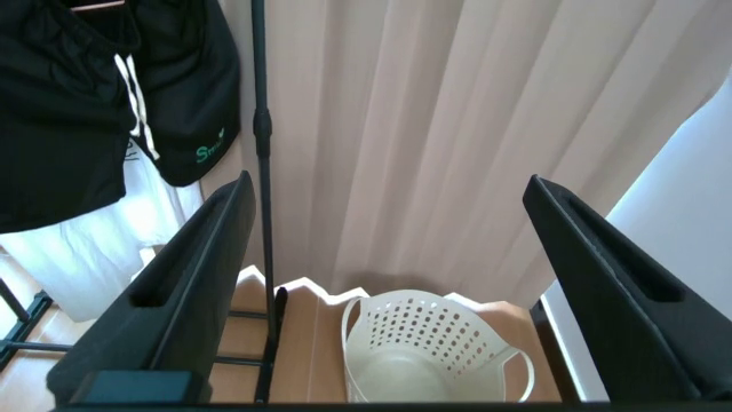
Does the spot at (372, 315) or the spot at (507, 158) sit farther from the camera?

The spot at (372, 315)

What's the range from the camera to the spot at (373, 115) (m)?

0.880 m

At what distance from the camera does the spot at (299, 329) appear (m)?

1.220 m

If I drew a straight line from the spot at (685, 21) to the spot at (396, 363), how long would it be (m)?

1.087 m

